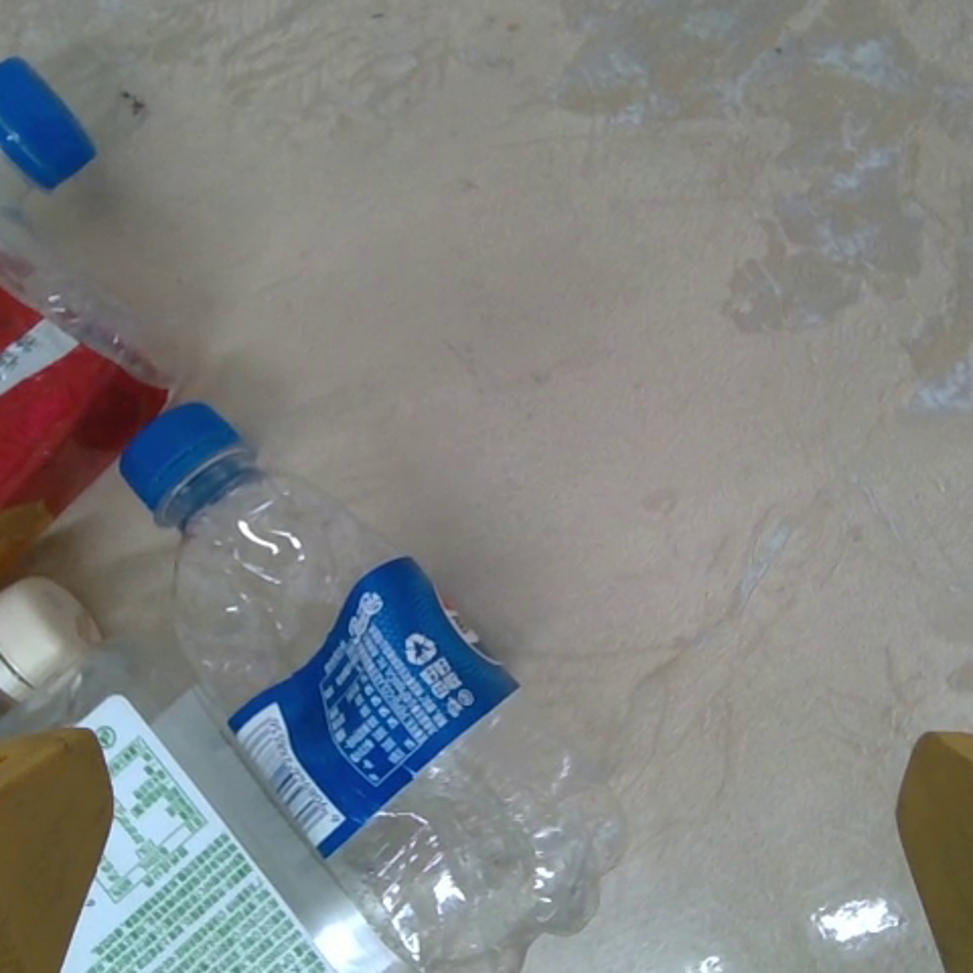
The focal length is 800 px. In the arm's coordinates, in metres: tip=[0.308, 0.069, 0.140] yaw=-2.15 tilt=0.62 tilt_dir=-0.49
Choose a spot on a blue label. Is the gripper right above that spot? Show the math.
Blue label: pixel (396, 684)
Where the gripper would land: (534, 673)
Gap right in the image ≈ -0.029 m
Gap up in the image ≈ 0.002 m
Image right, in the arm's axes = (cos(yaw), sin(yaw)) = (cos(-2.15), sin(-2.15)) = (-0.547, -0.837)
Image up, in the arm's axes = (-sin(yaw), cos(yaw)) = (0.837, -0.547)
Move = gap right · image right + gap up · image up = -0.029 · (-0.547, -0.837) + 0.002 · (0.837, -0.547) = (0.018, 0.023) m
Target = tip + move = (0.308, 0.069) + (0.018, 0.023) = (0.326, 0.092) m
Length of the move = √(0.018² + 0.023²) = 0.029 m
Lined up (within 0.02 m)? 0.029 ≥ 0.02, so no
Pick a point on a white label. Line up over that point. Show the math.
White label: pixel (181, 901)
Where the gripper would land: (534, 673)
Gap right in the image ≈ -0.079 m
Gap up in the image ≈ -0.048 m
Image right, in the arm's axes = (cos(yaw), sin(yaw)) = (cos(-2.15), sin(-2.15)) = (-0.547, -0.837)
Image up, in the arm's axes = (-sin(yaw), cos(yaw)) = (0.837, -0.547)
Move = gap right · image right + gap up · image up = -0.079 · (-0.547, -0.837) + (-0.048) · (0.837, -0.547) = (0.003, 0.092) m
Target = tip + move = (0.308, 0.069) + (0.003, 0.092) = (0.311, 0.161) m
Length of the move = √(0.003² + 0.092²) = 0.092 m
Lined up already (within 0.02 m)? 0.092 ≥ 0.02, so no
